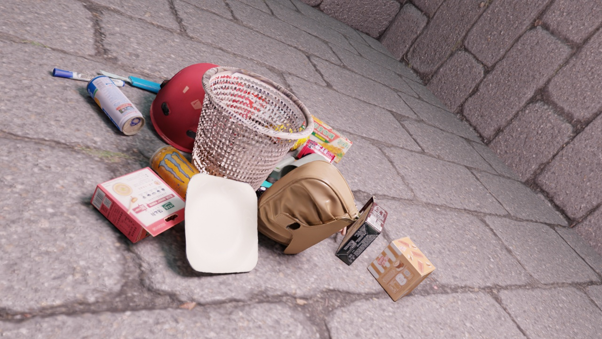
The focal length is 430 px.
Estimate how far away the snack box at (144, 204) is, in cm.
71.4
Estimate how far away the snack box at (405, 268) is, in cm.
95.1
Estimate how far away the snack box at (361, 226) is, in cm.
96.3
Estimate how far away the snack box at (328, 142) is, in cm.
128.5
